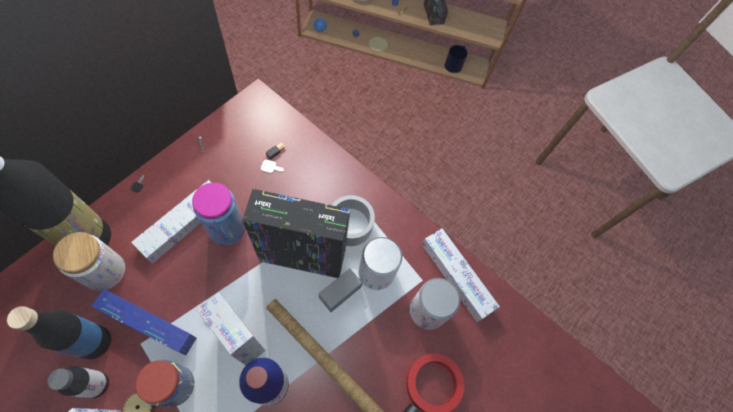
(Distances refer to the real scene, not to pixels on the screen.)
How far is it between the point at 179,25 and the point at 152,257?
1.629ft

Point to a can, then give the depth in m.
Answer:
(434, 303), 0.826 m

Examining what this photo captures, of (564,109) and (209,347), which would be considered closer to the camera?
(209,347)

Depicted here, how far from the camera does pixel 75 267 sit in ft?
2.594

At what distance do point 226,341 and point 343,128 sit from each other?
143.9 cm

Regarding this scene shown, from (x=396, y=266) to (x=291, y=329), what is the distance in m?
0.227

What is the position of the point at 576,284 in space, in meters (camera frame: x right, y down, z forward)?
(0.815, 0.304, 1.839)

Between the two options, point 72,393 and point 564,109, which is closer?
point 72,393

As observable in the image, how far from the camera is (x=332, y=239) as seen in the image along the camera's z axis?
2.457 feet

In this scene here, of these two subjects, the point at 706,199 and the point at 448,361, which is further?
the point at 706,199

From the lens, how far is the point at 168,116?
1.175 m

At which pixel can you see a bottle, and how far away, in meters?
(62, 332), 0.717 meters

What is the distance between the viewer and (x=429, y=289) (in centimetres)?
83.6

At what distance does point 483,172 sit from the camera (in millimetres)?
2013

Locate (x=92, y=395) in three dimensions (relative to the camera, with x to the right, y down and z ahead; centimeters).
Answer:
(-46.0, 31.9, 79.6)

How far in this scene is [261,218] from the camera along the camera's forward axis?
751 mm

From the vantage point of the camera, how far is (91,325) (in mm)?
797

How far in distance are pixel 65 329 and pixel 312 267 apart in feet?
1.335

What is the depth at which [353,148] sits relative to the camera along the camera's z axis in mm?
2010
